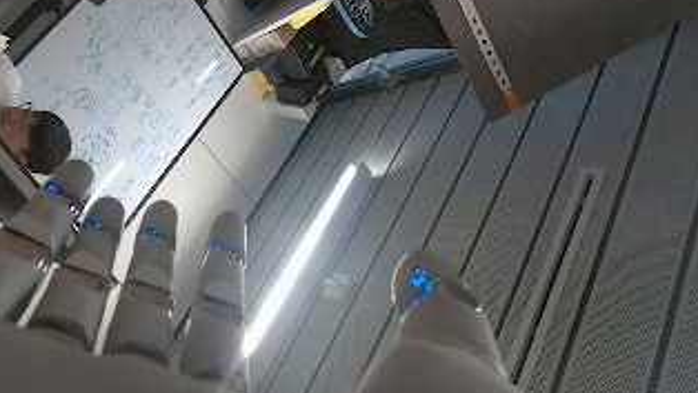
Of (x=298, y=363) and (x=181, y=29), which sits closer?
(x=298, y=363)

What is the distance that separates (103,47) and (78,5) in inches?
7.24

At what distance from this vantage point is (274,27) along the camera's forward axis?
7.906ft

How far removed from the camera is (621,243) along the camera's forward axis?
1.751 meters

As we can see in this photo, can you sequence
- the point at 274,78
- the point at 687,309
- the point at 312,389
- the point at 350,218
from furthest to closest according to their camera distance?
the point at 274,78 → the point at 350,218 → the point at 312,389 → the point at 687,309

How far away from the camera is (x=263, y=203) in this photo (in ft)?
9.971

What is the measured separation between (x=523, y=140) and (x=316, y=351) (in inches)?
46.76

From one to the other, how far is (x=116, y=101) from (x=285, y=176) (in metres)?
1.228

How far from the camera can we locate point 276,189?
3.054 m

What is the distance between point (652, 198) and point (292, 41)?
5.608ft

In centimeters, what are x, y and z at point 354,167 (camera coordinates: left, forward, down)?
(-0.2, 256.8, -12.9)

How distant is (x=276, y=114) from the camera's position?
123.24 inches

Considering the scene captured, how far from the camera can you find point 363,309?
2.058 meters

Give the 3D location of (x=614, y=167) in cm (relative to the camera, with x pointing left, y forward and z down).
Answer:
(-87.5, 197.5, -8.0)

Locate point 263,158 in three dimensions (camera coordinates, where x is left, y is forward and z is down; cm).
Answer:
(55.2, 305.9, -21.7)

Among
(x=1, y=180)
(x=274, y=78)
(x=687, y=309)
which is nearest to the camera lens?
(x=1, y=180)

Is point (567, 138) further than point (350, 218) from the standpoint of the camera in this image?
No

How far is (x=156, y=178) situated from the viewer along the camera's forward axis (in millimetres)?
2253

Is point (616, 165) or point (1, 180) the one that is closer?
point (1, 180)

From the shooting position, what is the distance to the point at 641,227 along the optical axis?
1.762 meters

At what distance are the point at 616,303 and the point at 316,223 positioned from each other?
118.0 cm

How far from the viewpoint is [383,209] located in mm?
2440

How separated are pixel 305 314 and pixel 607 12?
1.575m
